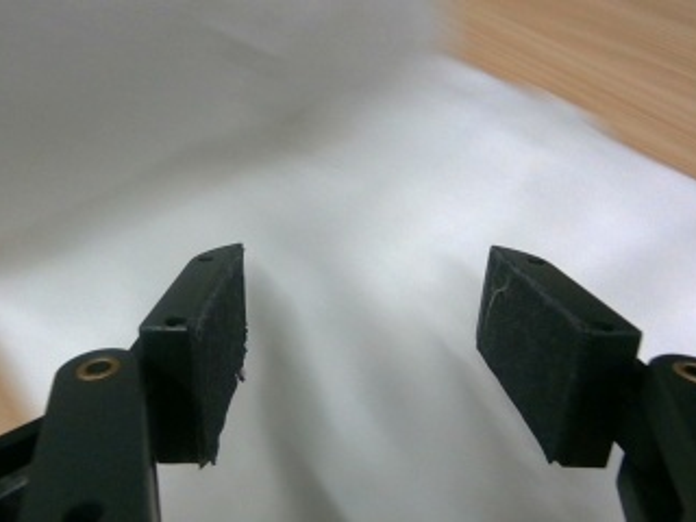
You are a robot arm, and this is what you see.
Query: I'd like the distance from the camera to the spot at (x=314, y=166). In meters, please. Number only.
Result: 0.225
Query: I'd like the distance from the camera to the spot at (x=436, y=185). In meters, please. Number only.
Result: 0.218
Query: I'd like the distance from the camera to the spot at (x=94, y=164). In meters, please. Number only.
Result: 0.221
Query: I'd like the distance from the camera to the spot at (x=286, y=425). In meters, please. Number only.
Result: 0.158
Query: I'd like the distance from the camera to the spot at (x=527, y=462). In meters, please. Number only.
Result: 0.152
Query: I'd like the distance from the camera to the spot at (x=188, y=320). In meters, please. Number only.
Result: 0.069
